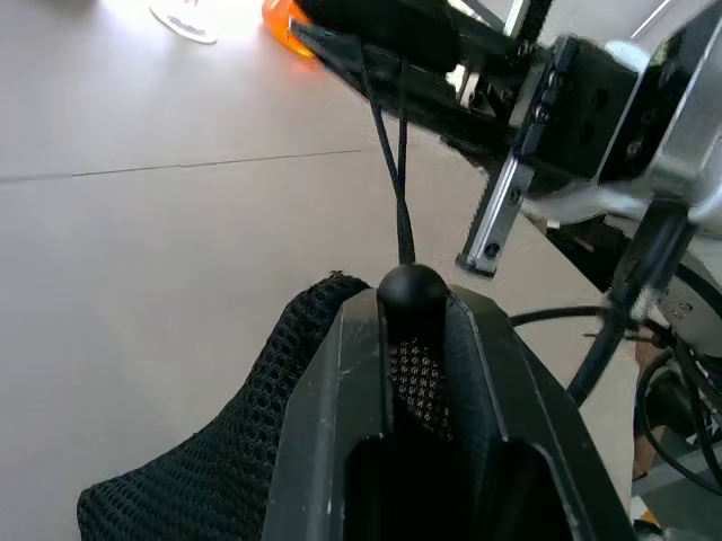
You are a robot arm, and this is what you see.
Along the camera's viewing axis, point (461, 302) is 0.087 m out.
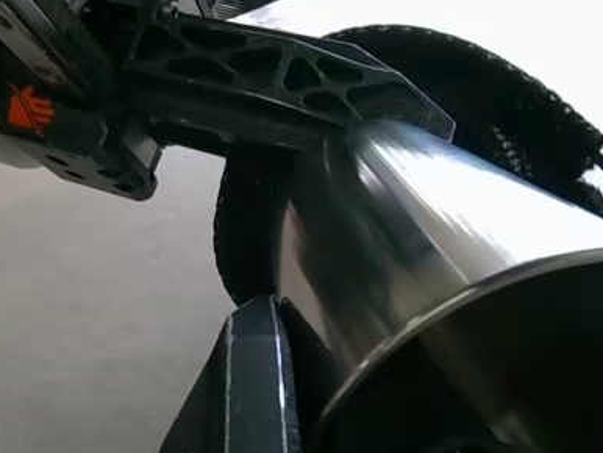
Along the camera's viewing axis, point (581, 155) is 0.157 m out.
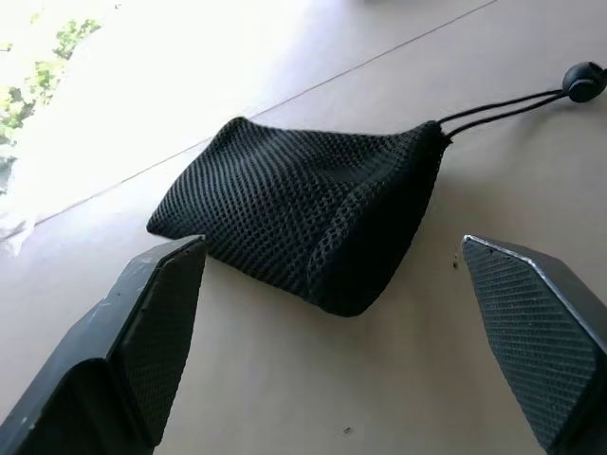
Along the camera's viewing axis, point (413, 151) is 0.149 m out.
